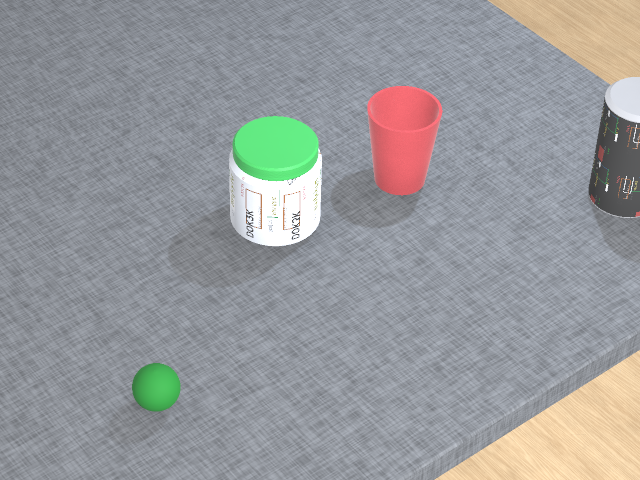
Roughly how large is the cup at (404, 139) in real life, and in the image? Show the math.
Physical size ~ 10.2 cm
Opposite edges: (404, 86), (404, 194)
Apparent size = 194 - 86 = 108 px
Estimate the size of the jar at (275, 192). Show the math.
Physical size ~ 11.7 cm
Opposite edges: (275, 116), (275, 245)
Apparent size = 245 - 116 = 129 px
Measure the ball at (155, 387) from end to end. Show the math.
Physical size ~ 3.9 cm
Opposite edges: (139, 404), (173, 370)
Apparent size = sqrt((173 - 139)**2 + (404 - 370)**2) = 48 px
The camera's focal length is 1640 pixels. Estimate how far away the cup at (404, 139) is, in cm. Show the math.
Distance = focal length * physical size / apparent size = 1640 * 10.2 / 108 = 154.9 cm
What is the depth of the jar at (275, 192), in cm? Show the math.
Distance = focal length * physical size / apparent size = 1640 * 11.7 / 129 = 148.7 cm
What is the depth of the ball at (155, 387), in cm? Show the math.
Distance = focal length * physical size / apparent size = 1640 * 3.9 / 48 = 133.2 cm
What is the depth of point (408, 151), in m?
1.510
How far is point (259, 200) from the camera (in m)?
1.457
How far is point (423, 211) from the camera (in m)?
1.540
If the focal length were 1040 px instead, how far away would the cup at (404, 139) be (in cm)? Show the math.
Distance = focal length * physical size / apparent size = 1040 * 10.2 / 108 = 98.2 cm
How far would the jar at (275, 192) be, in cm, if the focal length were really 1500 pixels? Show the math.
Distance = focal length * physical size / apparent size = 1500 * 11.7 / 129 = 136.0 cm
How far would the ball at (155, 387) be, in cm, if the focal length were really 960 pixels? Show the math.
Distance = focal length * physical size / apparent size = 960 * 3.9 / 48 = 78.0 cm
